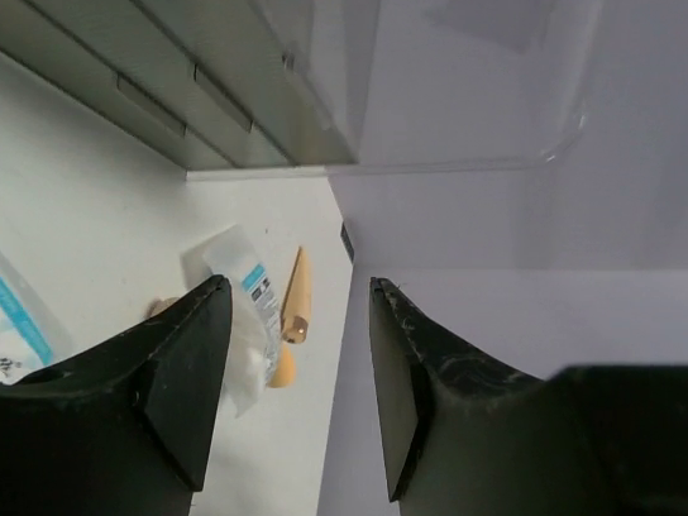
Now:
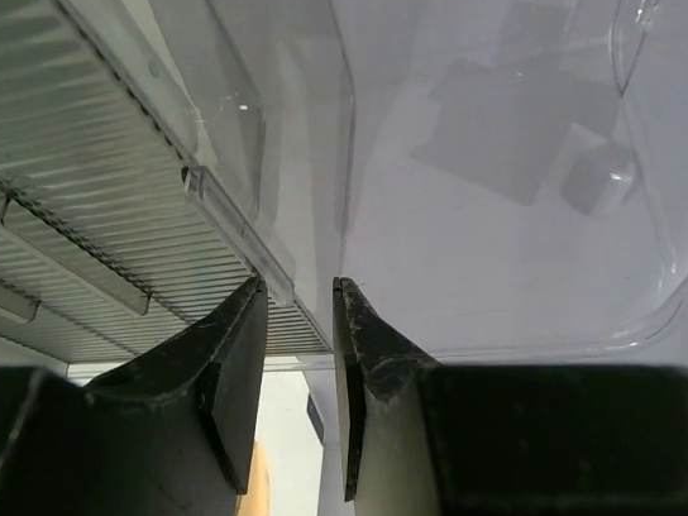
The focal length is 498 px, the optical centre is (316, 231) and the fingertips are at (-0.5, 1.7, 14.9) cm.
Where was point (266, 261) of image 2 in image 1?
[315, 103]
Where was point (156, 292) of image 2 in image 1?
[255, 119]
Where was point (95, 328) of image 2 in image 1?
[214, 143]
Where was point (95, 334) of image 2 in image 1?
[211, 148]
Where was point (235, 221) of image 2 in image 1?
[304, 80]
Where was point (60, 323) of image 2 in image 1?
[195, 140]
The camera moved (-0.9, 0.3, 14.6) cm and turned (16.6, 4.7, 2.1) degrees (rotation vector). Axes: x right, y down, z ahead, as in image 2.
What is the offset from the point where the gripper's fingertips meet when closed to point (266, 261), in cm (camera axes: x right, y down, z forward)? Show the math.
Same point in image 1: (315, 103)
Lens distortion: small
Without the rotation = (315, 103) rotated by (-16.6, -4.7, -2.1) degrees = (272, 251)
Parallax in y = 251 − 261 = -10 px
Pixels from centre = 251 − 231 = 20 px
Depth = (focal length × move down − pixels from centre × move ahead) / parallax = (498 × 0.3 − 20 × 14.6) / (-10) = (149.4 − 292) / (-10) = -142.6 / (-10) = 14.3 cm
Right of the camera = (x − centre x) × depth / focal length = (266 − 316) × 14.3 / 498 = -1.4 cm
Down from the camera = (y − centre y) × depth / focal length = (261 − 231) × 14.3 / 498 = 0.9 cm
Offset = (right, down, depth) − fingertips = (-1.4, 0.9, 14.3) − (-0.5, 1.7, 14.9) = (-0.9, -0.8, -0.6) cm
Is that point where the fingertips would close? maybe
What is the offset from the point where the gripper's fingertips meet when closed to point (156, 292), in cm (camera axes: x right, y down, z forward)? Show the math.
Same point in image 1: (255, 119)
Lens distortion: small
Without the rotation = (255, 119) rotated by (-16.6, -4.7, -2.1) degrees = (213, 268)
Parallax in x = 213 − 156 = 57 px
Pixels from centre = 213 − 316 = -103 px
Depth = (focal length × move right − pixels from centre × move ahead) / parallax = (498 × (-0.9) − (-103) × 14.6) / 57 = (-448.2 − (-1503.8)) / 57 = 1055.6 / 57 = 18.5 cm
Right of the camera = (x − centre x) × depth / focal length = (156 − 316) × 18.5 / 498 = -5.9 cm
Down from the camera = (y − centre y) × depth / focal length = (292 − 231) × 18.5 / 498 = 2.3 cm
Offset = (right, down, depth) − fingertips = (-5.9, 2.3, 18.5) − (-0.5, 1.7, 14.9) = (-5.4, 0.6, 3.6) cm
Is that point where the fingertips would close? no
